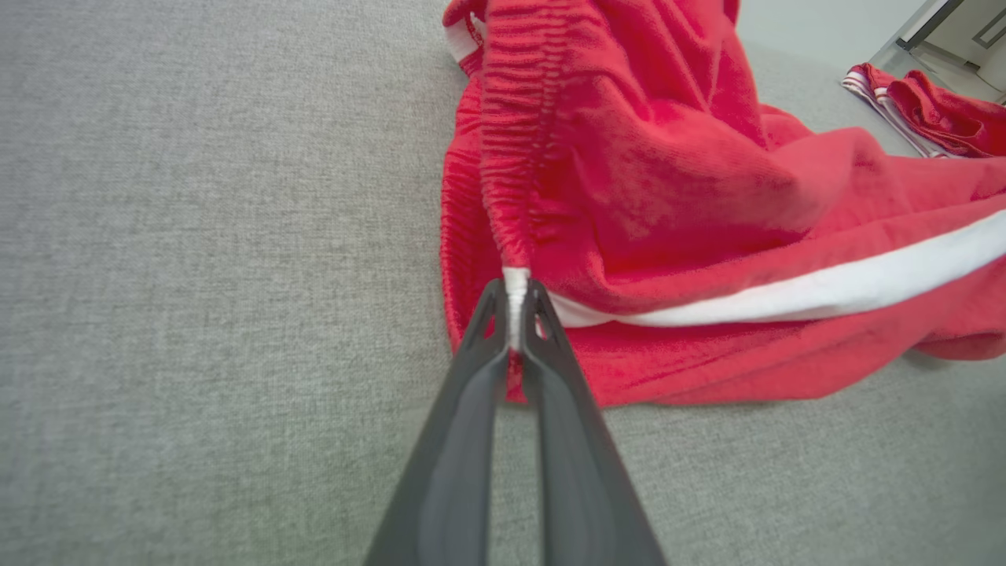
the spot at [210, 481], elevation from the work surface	0 in
